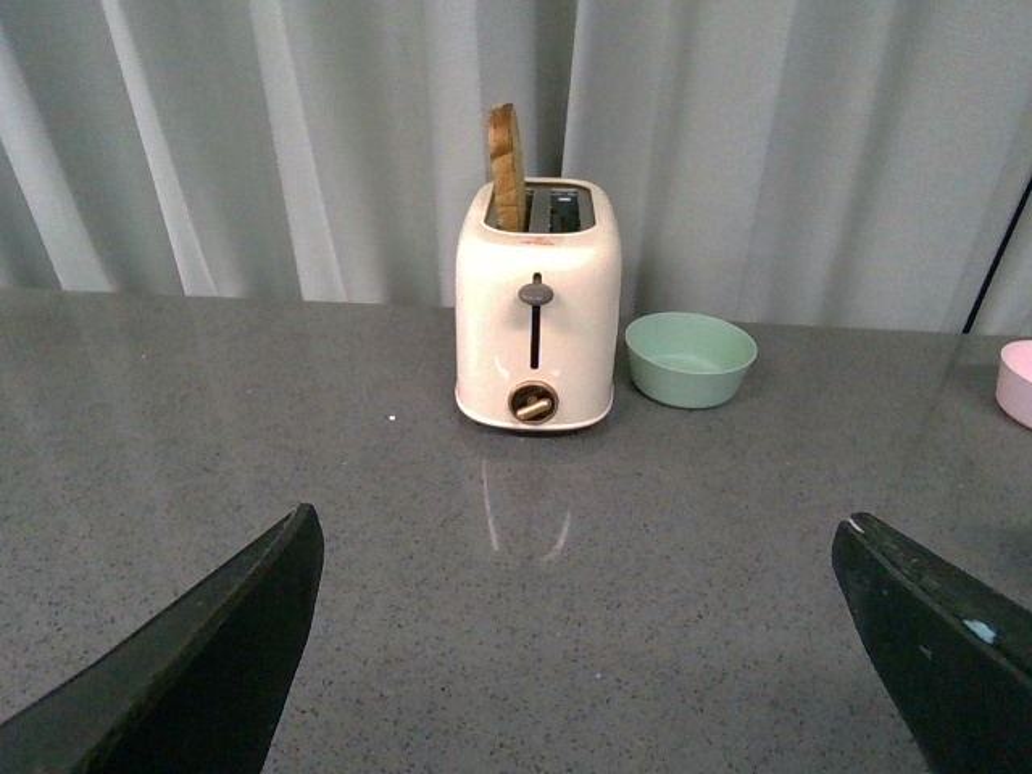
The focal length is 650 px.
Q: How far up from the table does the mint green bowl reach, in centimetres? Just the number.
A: 4.8
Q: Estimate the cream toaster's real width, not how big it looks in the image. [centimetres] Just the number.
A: 12.5
